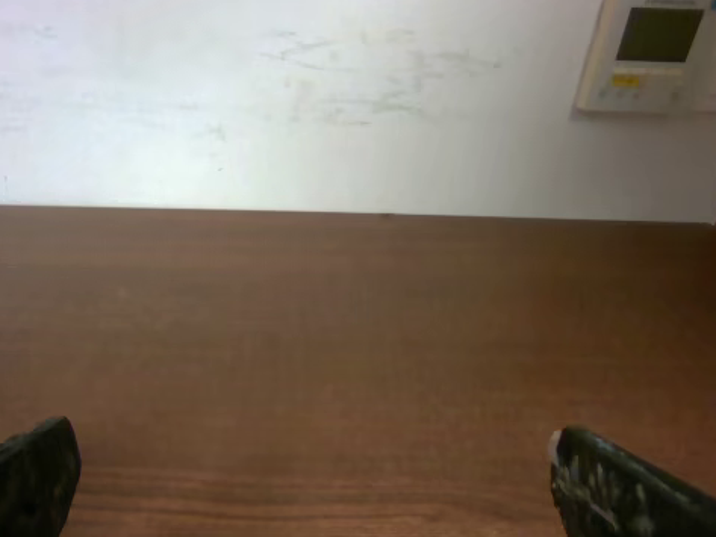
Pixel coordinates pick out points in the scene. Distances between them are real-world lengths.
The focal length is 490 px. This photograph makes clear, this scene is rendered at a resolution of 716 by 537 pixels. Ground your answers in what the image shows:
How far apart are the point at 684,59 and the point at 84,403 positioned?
687mm

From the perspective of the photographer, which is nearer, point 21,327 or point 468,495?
point 468,495

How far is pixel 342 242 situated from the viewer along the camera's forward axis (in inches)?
22.17

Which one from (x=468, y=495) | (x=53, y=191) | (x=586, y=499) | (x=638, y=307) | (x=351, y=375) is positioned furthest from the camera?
(x=53, y=191)

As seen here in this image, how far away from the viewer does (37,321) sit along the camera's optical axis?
1.281 ft

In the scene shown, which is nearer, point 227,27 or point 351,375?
point 351,375

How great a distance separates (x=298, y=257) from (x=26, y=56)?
374 millimetres

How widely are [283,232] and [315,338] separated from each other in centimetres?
20.5

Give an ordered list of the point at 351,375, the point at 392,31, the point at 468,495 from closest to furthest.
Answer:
1. the point at 468,495
2. the point at 351,375
3. the point at 392,31

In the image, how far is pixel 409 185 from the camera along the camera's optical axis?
628mm

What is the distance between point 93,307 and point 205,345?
119mm

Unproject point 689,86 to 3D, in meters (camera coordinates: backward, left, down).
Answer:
(-0.590, -0.379, -0.209)

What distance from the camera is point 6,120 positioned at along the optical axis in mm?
537

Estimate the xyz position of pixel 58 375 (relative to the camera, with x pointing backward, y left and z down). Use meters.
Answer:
(-0.339, 0.218, 0.078)

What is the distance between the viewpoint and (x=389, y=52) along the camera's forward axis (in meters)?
0.547

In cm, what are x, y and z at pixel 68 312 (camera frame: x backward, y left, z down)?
(-40.5, 25.0, 3.8)

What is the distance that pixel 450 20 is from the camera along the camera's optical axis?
0.538 meters

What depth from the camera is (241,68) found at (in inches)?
21.22

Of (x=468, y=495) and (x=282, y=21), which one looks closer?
(x=468, y=495)

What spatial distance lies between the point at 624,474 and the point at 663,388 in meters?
0.368

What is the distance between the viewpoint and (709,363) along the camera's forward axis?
42.0 centimetres

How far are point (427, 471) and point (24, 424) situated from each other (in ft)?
0.842

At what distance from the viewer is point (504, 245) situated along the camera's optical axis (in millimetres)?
587
